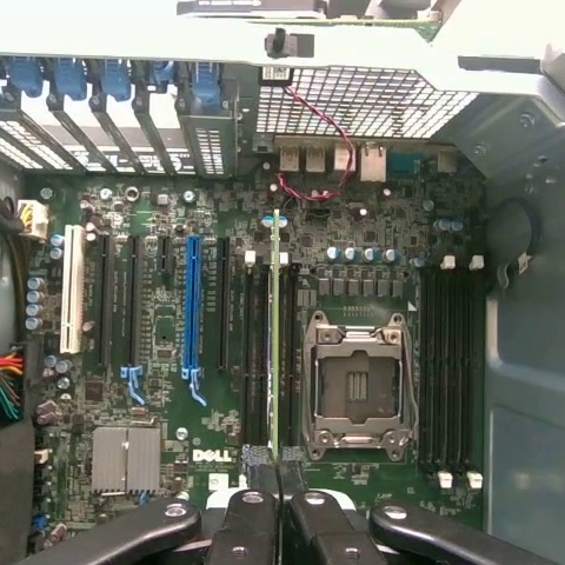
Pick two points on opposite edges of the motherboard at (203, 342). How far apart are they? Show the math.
Actual size: about 28.8 cm
Edges: (47, 345), (462, 339)
Size in pixels = sqrt((462 - 47)^2 + (345 - 339)^2) = 415 px
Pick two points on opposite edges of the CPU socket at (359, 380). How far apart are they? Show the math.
Actual size: about 8.3 cm
Edges: (359, 326), (359, 447)
Size in pixels = 447 - 326 = 121 px
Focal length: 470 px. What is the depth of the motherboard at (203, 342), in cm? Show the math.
Depth = focal length * actual size / size in pixels = 470 * 28.8 / 415 = 32.6 cm
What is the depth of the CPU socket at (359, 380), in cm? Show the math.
Depth = focal length * actual size / size in pixels = 470 * 8.3 / 121 = 32.2 cm
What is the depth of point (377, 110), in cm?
25.3
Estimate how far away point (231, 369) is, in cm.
32.2
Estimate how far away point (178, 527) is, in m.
0.083
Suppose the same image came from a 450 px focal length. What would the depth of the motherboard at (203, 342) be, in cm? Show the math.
Depth = focal length * actual size / size in pixels = 450 * 28.8 / 415 = 31.2 cm
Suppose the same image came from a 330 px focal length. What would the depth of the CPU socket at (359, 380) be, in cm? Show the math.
Depth = focal length * actual size / size in pixels = 330 * 8.3 / 121 = 22.6 cm
